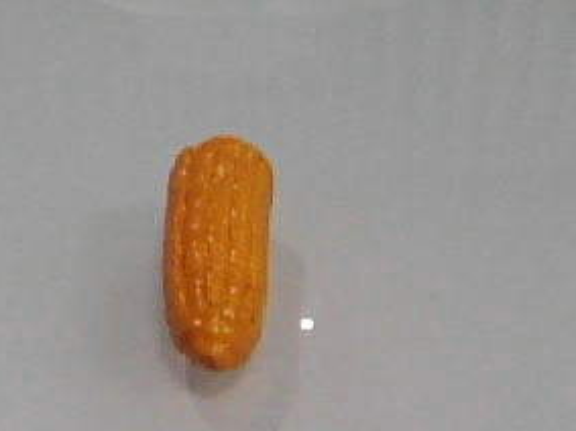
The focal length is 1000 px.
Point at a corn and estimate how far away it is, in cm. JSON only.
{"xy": [222, 181], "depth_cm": 41.0}
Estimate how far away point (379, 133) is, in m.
0.530
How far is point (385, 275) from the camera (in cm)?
42.4
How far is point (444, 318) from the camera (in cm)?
39.8
